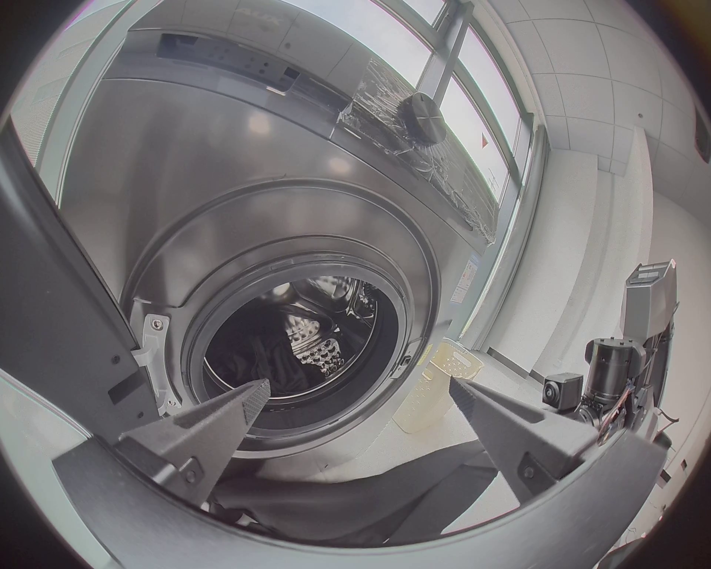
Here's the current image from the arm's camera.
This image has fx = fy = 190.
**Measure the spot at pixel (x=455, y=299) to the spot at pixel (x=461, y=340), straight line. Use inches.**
74.5 in

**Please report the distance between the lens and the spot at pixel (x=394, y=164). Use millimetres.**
169 mm

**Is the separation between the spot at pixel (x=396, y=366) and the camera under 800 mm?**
yep

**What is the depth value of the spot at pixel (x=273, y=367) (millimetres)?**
371 mm

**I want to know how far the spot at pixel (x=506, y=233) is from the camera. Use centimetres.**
160.0 cm

